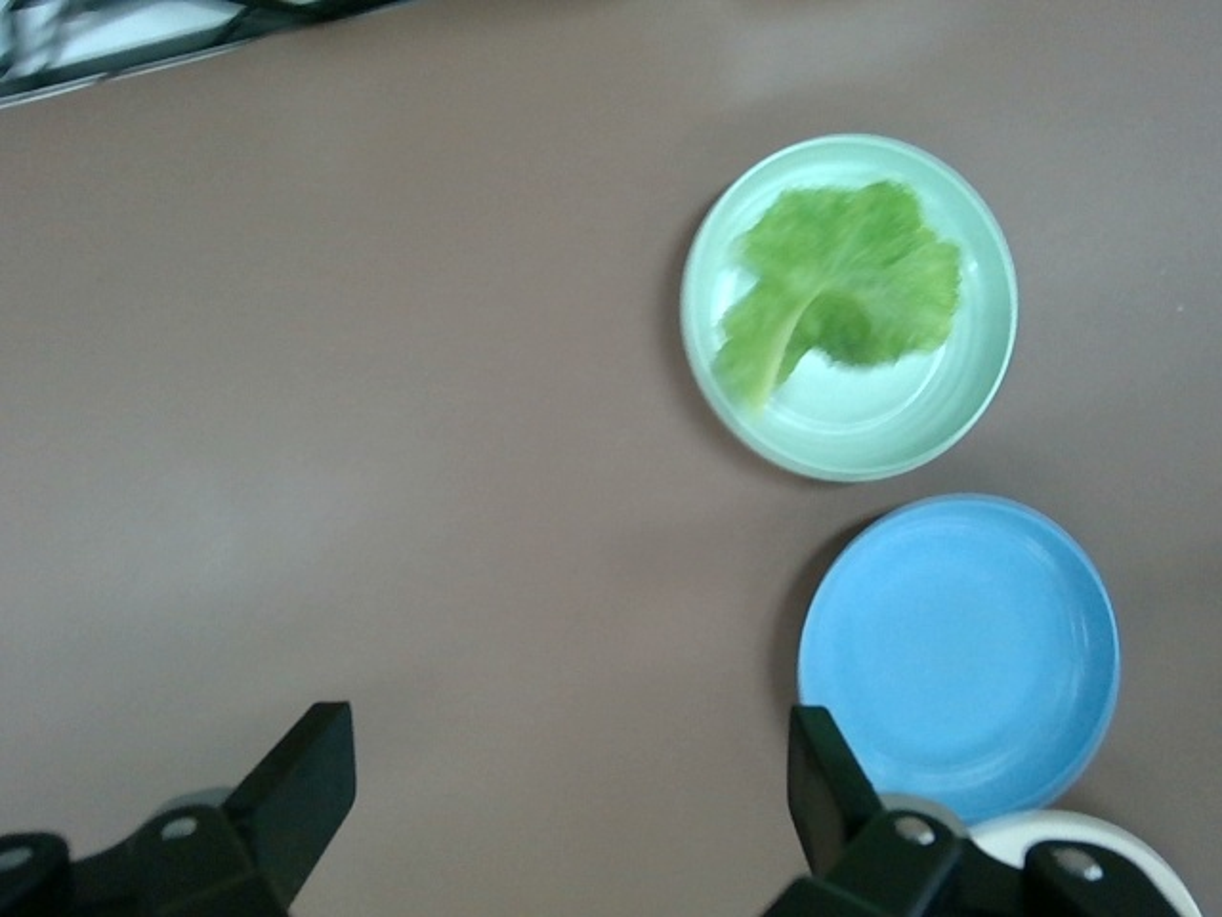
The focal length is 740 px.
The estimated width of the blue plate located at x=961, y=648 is 20 centimeters.
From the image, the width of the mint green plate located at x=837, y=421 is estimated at 20 centimeters.
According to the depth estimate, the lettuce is 43 centimeters from the camera.
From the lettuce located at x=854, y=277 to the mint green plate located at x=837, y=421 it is 8 centimeters.
